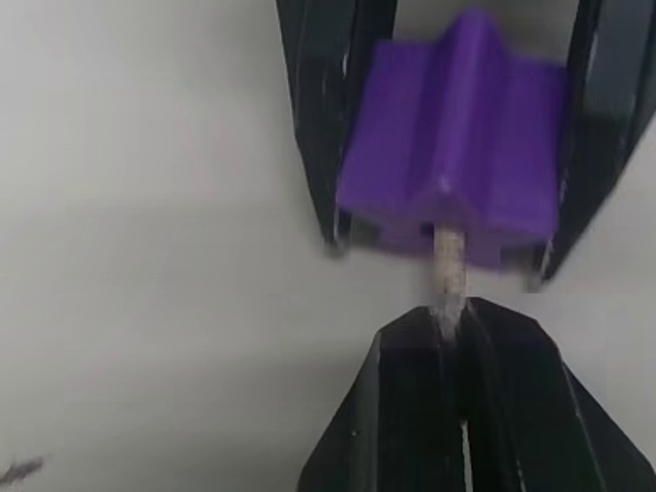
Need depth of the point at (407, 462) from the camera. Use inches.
2.4 inches
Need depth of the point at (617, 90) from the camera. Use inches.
3.5 inches
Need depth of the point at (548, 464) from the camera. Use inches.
2.3 inches
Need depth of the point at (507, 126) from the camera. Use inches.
3.8 inches
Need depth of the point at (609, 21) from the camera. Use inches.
3.5 inches
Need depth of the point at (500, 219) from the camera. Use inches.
3.6 inches
